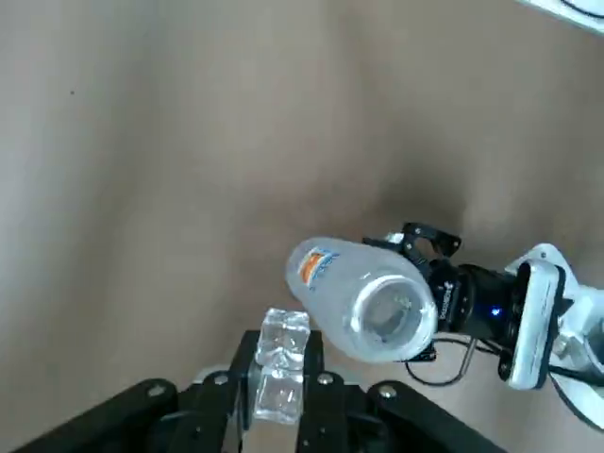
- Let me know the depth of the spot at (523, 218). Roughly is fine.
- 54 cm
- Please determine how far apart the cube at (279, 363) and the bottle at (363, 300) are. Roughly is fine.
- 12 cm
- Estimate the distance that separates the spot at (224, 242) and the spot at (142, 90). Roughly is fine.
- 20 cm
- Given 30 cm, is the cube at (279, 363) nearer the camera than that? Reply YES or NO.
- YES
